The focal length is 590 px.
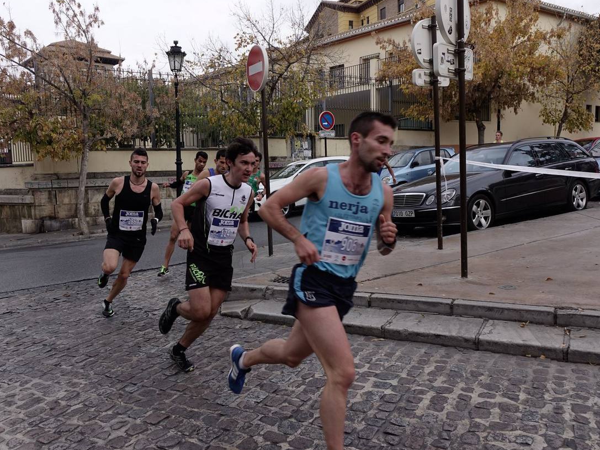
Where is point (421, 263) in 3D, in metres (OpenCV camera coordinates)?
(1.61, 0.51, 7.77)

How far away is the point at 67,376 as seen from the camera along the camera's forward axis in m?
4.55

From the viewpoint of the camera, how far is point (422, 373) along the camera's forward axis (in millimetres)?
4360

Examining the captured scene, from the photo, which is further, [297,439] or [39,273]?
[39,273]

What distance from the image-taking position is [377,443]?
3.28 m

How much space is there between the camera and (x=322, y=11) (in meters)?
25.1

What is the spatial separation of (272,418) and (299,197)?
1518 millimetres

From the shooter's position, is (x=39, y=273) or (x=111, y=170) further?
(x=111, y=170)

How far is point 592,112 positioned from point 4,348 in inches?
1469

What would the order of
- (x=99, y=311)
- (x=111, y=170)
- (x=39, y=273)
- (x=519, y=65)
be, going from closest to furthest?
(x=99, y=311), (x=39, y=273), (x=111, y=170), (x=519, y=65)

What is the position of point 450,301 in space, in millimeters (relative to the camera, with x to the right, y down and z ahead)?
(1432, 729, 5608)

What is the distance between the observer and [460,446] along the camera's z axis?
3207 mm

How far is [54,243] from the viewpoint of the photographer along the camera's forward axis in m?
14.1

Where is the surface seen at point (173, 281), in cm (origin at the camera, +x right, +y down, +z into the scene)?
(-174, 78, 805)

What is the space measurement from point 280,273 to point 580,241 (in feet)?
14.8

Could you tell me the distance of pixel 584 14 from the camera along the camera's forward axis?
32.9 meters

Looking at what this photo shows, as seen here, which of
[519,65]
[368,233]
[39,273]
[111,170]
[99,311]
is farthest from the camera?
[519,65]

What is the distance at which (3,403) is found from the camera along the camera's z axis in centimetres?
406

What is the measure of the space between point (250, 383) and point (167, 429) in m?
0.88

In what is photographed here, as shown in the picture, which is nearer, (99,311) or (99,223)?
(99,311)

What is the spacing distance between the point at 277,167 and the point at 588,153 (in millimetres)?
10290

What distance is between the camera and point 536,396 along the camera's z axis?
385 centimetres

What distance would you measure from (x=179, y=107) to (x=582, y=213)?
38.8 feet
